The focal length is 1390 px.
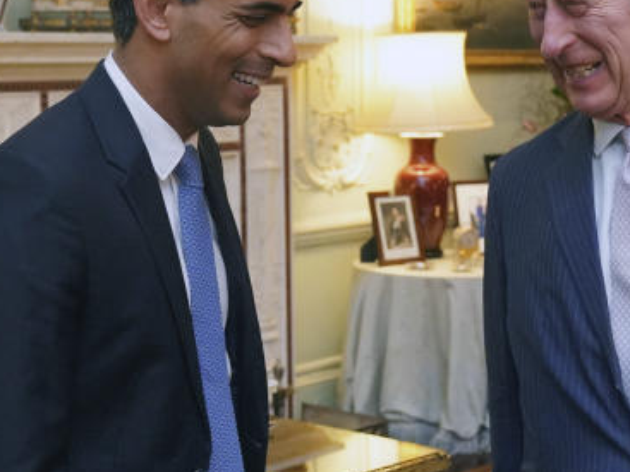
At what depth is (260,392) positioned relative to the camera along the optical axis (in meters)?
1.71

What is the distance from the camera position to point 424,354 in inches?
220

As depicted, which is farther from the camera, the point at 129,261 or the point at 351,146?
the point at 351,146

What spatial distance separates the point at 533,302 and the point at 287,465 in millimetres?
1205

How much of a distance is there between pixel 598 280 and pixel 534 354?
123 millimetres

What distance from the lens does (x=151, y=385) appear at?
1458 mm

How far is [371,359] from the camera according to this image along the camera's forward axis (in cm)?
573

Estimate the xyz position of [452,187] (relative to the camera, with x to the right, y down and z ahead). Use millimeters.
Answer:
(614, -214, 6205)

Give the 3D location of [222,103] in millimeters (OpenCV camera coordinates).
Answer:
(-100, -143, 1535)

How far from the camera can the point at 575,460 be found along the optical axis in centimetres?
151

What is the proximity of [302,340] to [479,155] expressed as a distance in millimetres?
1432

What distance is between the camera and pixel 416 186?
593 cm

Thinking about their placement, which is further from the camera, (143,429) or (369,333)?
(369,333)

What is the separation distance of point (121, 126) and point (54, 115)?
0.07m

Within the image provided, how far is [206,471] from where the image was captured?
155cm

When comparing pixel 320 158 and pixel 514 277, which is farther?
pixel 320 158

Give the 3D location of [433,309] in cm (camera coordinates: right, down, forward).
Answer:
(48, 30, 557)

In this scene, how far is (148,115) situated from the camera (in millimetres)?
1525

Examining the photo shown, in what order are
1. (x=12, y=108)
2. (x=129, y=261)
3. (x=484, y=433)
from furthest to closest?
(x=484, y=433) → (x=12, y=108) → (x=129, y=261)

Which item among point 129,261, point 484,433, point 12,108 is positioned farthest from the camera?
point 484,433

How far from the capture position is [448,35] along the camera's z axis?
5.74m

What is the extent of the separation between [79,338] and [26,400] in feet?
0.32

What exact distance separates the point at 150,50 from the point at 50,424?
1.37 ft
